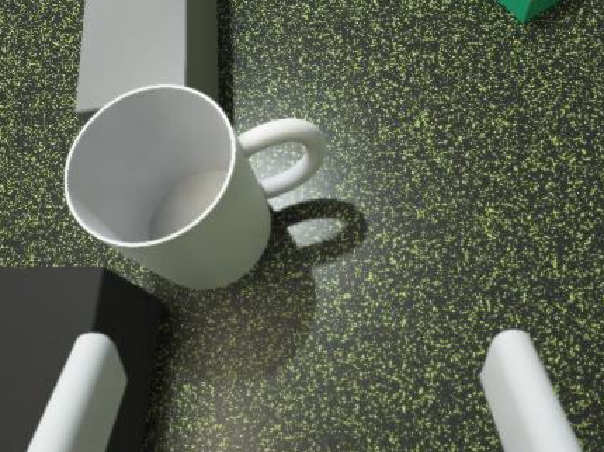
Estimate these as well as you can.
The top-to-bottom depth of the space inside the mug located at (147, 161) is 7.0 centimeters.
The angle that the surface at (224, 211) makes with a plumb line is 0 deg.
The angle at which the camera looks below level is 65 deg.
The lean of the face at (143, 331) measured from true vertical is 0 deg.
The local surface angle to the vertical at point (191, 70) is 2 deg.
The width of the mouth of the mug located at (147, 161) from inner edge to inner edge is 7.2 centimeters.
